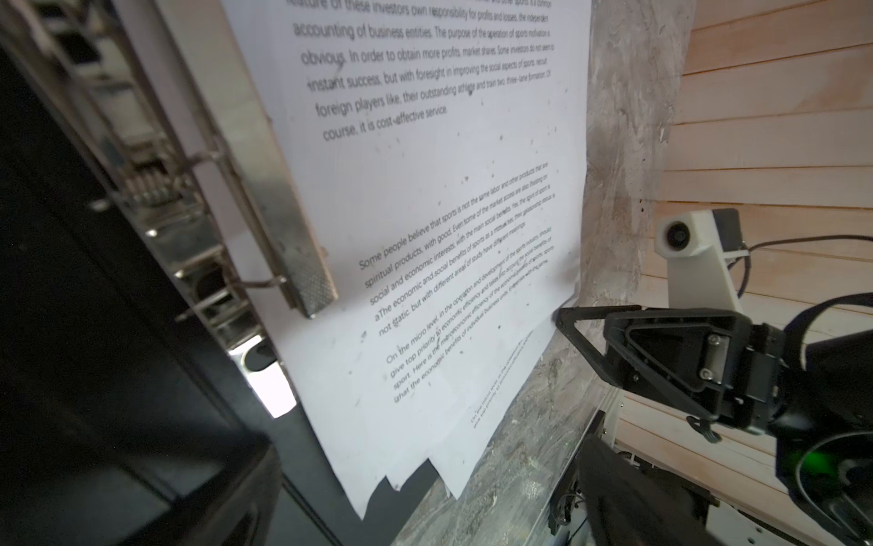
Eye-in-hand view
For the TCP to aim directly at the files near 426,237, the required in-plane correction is 0.1 centimetres right and 4.6 centimetres up.
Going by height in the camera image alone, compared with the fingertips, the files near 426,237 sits higher.
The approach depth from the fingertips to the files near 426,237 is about 5.7 centimetres.
